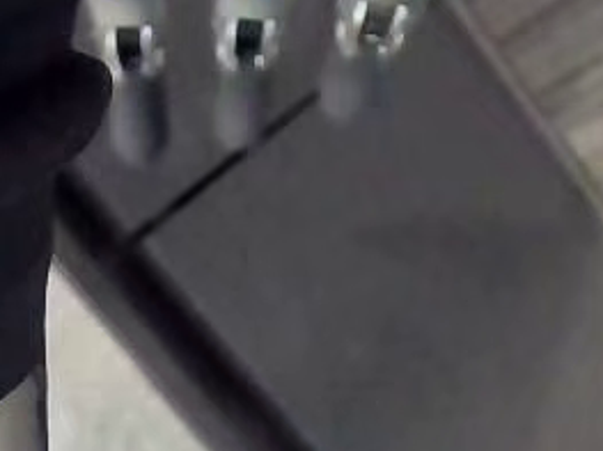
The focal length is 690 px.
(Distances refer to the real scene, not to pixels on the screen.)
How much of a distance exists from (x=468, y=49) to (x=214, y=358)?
311mm

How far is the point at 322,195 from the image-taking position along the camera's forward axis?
36.3 cm

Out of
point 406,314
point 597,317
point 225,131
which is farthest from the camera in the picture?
point 597,317

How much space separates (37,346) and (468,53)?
1.520ft

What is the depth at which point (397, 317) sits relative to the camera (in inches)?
14.43

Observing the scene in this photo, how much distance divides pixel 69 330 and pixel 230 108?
0.139 metres

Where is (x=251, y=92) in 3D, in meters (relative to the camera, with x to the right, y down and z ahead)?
(-0.012, -0.030, 0.156)

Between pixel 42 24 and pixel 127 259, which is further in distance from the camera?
pixel 127 259

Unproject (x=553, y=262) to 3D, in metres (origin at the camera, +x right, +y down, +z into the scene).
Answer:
(0.160, 0.023, 0.468)

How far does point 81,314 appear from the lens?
0.860 feet

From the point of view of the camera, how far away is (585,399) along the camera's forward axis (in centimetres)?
44.1

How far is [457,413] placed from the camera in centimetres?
37.0

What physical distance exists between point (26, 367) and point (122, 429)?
0.664 ft

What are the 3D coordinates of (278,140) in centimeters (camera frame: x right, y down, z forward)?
(-1.3, -4.4, 35.7)

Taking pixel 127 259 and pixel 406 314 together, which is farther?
pixel 406 314

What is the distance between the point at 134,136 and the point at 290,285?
193 millimetres

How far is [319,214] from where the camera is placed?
358 millimetres

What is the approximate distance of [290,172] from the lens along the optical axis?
0.355m

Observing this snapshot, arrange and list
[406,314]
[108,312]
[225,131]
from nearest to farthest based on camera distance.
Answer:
1. [225,131]
2. [108,312]
3. [406,314]

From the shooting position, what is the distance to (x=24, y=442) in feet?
0.239

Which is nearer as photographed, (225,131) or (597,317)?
(225,131)

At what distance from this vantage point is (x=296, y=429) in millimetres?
306

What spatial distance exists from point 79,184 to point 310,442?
15.2cm
